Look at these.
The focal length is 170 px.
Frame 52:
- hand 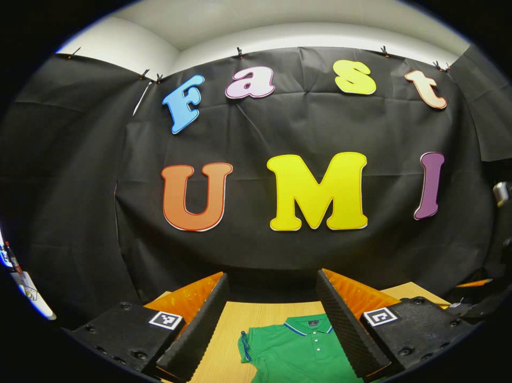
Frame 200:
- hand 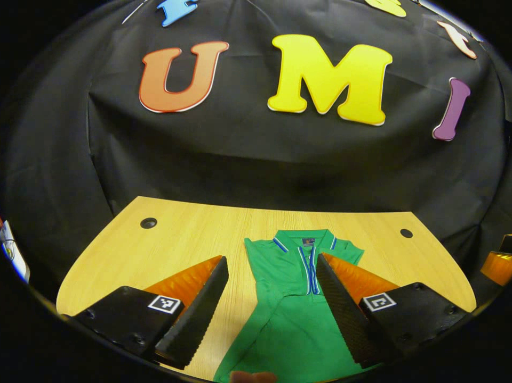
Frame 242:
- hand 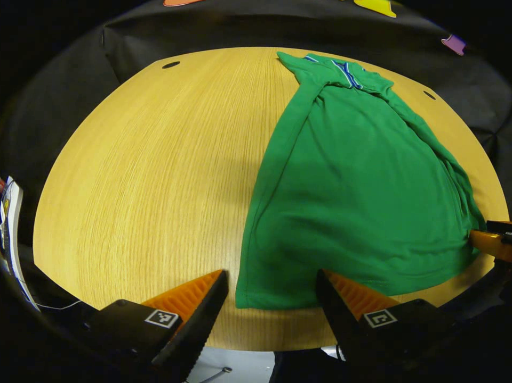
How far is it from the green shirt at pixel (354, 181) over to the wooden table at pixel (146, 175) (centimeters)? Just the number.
21
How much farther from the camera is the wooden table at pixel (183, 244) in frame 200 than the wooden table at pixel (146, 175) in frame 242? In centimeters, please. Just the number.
21
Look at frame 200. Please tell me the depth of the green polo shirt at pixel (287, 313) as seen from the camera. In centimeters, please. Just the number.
22
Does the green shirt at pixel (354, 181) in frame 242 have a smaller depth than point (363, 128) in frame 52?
Yes
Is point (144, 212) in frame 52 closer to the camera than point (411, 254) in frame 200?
No
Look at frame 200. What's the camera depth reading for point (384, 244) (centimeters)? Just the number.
37
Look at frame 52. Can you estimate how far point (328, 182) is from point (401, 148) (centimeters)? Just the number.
37
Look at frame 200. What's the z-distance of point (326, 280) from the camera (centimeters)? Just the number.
10
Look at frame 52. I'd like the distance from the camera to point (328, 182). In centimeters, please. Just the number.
54
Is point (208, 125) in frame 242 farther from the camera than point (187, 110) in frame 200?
No
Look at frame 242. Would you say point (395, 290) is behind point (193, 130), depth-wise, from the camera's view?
No
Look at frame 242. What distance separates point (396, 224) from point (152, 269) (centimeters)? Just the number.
24
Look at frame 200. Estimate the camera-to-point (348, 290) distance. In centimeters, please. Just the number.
8
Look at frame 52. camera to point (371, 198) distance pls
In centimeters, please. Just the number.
50
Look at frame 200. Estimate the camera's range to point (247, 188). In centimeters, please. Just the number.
51
